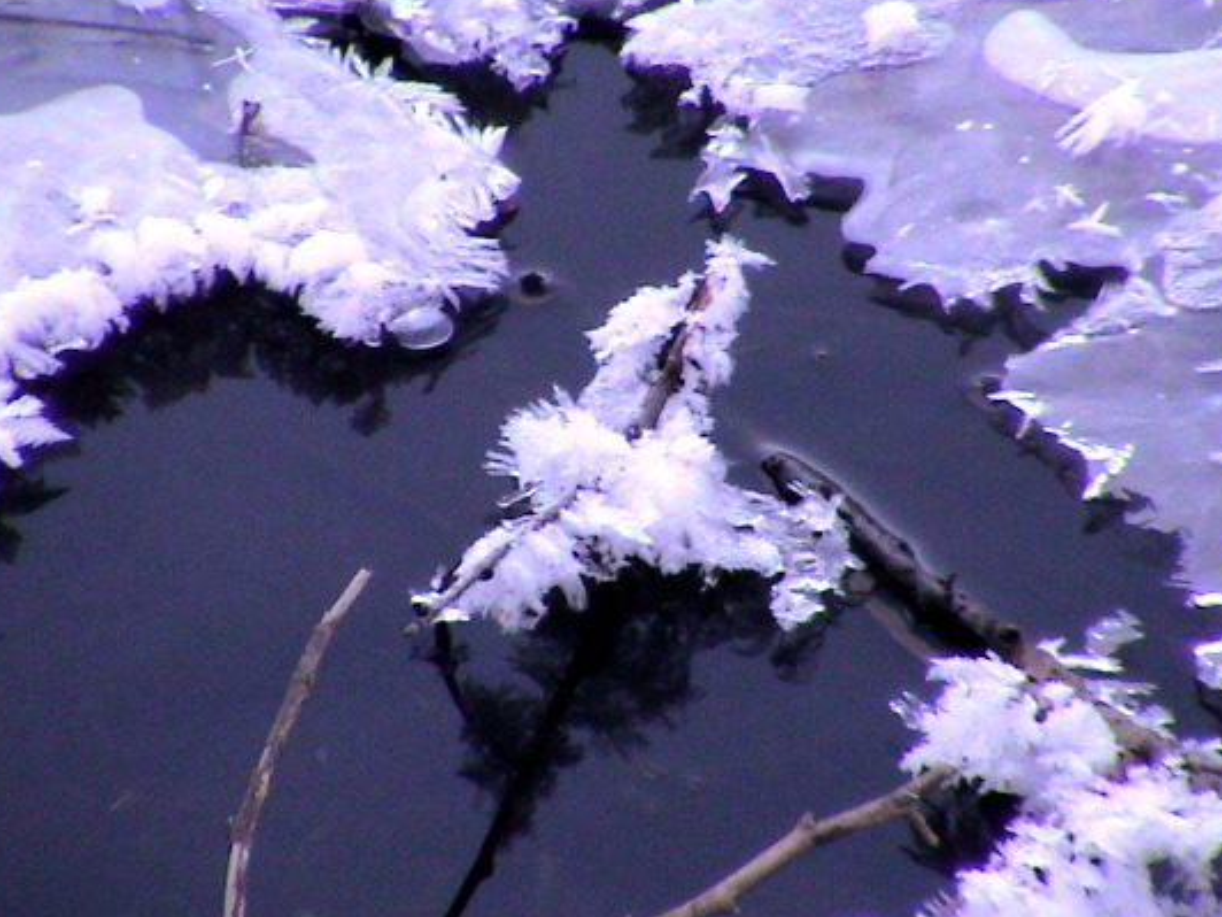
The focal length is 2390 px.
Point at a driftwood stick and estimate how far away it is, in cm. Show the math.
Pixel: (669, 364)
Edge pixels: (639, 435), (706, 279)
Span in pixels = √((706 − 639)² + (435 − 279)²) = 170 px
True span ≈ 8.7 cm
Distance = focal length × true span ÷ span in pixels = 2390 × 8.7 ÷ 170 = 122.3 cm
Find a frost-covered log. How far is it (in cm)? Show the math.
Pixel: (642, 474)
Edge pixels: (430, 617), (761, 263)
Span in pixels = √((761 − 430)² + (617 − 263)²) = 485 px
True span ≈ 23.6 cm
Distance = focal length × true span ÷ span in pixels = 2390 × 23.6 ÷ 485 = 116.3 cm
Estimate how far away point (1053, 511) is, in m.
1.22
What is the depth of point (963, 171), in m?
1.40
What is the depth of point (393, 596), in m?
1.18
